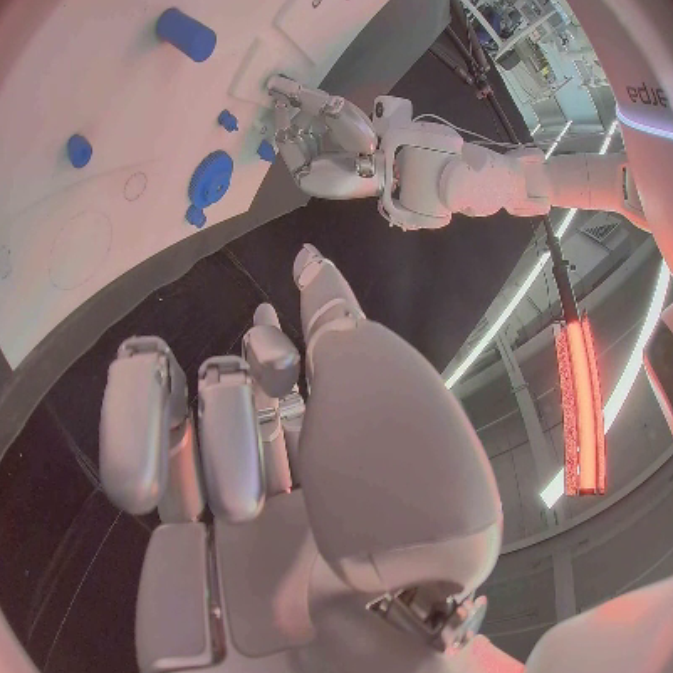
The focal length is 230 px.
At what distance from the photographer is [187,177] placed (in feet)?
0.618

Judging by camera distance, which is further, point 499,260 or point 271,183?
point 499,260

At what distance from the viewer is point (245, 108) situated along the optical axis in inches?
7.46

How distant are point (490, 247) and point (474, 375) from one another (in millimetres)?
2163

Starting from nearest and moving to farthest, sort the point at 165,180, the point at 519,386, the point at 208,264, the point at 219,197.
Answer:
the point at 165,180, the point at 219,197, the point at 208,264, the point at 519,386

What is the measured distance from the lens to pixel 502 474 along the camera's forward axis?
2155 mm

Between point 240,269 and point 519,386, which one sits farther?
point 519,386

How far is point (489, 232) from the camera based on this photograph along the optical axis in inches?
41.83

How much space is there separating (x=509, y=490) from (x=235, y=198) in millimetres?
3188

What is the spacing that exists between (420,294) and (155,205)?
1204 millimetres

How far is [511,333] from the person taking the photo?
269.1 centimetres

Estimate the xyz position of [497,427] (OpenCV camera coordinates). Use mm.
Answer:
(2108, 915, 2422)

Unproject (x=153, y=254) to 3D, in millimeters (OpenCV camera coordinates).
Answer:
(-220, -83, 214)

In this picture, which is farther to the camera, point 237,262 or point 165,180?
point 237,262

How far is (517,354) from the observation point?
8.542ft

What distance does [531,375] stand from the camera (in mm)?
2290

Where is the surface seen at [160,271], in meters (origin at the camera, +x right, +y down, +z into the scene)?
(-0.244, -0.077, 0.253)

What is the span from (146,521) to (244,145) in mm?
772

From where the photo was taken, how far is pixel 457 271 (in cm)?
114.5

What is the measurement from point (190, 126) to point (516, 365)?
307.5cm

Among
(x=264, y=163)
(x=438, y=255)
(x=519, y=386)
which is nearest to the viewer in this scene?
(x=264, y=163)

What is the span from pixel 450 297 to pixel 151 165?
1346mm

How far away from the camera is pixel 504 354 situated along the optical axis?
2417mm
